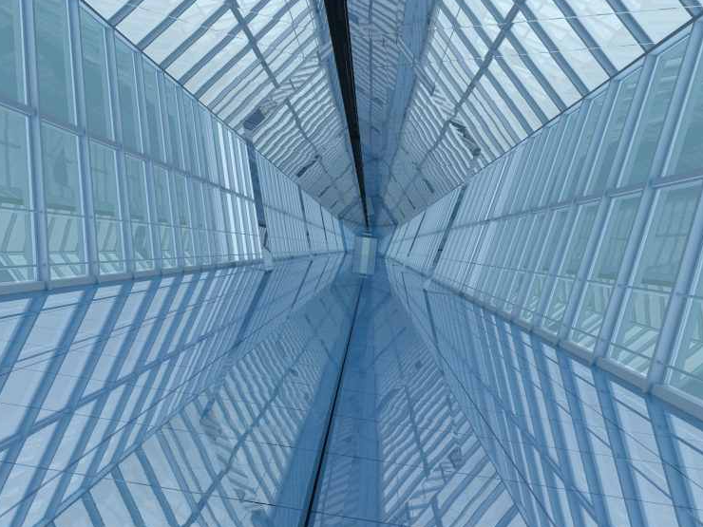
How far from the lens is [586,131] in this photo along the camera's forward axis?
96.8ft

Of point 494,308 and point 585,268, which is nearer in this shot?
point 585,268

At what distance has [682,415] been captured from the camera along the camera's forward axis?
7.61 m

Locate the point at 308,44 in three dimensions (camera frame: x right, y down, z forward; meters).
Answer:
(-0.59, -2.96, 11.04)

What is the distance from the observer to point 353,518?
364 centimetres

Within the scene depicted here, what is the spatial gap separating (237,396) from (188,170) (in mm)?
15836

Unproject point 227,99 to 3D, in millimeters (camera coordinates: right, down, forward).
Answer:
(-3173, -4026, 20494)

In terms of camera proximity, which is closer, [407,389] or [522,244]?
[407,389]

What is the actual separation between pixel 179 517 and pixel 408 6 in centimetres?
676

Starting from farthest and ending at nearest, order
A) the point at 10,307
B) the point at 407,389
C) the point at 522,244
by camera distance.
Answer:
the point at 522,244 > the point at 10,307 > the point at 407,389

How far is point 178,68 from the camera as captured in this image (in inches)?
699

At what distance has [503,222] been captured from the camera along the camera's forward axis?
22720mm

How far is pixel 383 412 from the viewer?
5.88 metres

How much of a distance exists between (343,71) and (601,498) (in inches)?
374

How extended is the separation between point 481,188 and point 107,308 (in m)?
17.1

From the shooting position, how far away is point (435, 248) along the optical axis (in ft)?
140

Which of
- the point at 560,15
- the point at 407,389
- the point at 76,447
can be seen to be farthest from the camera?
the point at 560,15

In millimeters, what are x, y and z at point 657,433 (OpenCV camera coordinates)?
(2169, 1117, 6561)

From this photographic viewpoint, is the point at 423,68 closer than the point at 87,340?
No

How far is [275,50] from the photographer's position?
12238mm

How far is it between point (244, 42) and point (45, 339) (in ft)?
22.1

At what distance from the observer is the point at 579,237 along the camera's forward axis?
85.0 feet

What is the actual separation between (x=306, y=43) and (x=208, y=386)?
6.34 meters
